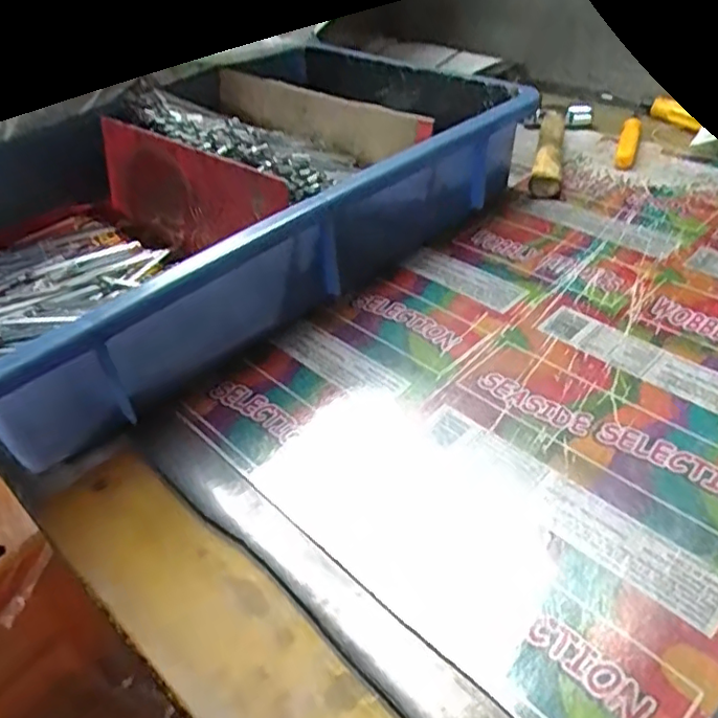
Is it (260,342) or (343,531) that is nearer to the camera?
(343,531)

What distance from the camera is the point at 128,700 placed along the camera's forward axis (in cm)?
55.4

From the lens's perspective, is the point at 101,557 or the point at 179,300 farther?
the point at 179,300

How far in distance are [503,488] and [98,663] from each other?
41.2 cm

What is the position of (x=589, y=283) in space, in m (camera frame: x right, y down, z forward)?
(0.150, -0.049, 0.411)

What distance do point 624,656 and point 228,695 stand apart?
0.486 ft

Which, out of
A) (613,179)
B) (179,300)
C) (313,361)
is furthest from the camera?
(613,179)

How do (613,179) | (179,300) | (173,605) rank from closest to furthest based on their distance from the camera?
1. (173,605)
2. (179,300)
3. (613,179)

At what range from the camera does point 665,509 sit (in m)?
0.282

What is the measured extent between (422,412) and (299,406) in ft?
0.224

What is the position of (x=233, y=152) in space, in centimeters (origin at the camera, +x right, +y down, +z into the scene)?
(-8.6, -14.3, 43.7)

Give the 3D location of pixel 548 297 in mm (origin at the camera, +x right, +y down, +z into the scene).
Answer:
(121, -39, 403)

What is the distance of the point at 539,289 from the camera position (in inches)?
16.18

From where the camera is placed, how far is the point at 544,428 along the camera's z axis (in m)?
0.324

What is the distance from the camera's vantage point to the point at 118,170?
53.2cm

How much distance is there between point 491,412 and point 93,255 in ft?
1.065

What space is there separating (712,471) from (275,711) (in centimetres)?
21.8

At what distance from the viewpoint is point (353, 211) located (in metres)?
0.386

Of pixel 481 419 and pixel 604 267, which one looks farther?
pixel 604 267

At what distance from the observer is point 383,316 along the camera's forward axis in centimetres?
40.4

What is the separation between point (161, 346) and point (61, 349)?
2.29 inches

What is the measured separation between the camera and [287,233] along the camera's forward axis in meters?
0.359

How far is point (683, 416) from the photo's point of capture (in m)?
0.321
